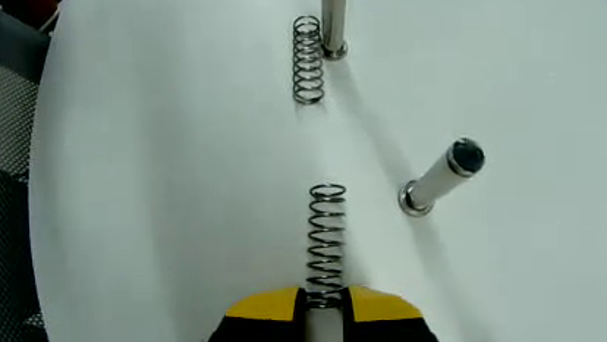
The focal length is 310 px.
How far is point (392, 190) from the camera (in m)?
0.138
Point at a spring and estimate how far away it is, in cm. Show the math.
Pixel: (327, 206)
Edges: (308, 245), (344, 246)
Span in pixels = √((344 - 308)² + (246 - 245)²) = 36 px
Actual span ≈ 1.5 cm
Depth = focal length × actual span / span in pixels = 310 × 1.5 / 36 = 12.9 cm
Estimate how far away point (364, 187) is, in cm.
13.9
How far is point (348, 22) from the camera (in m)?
0.178
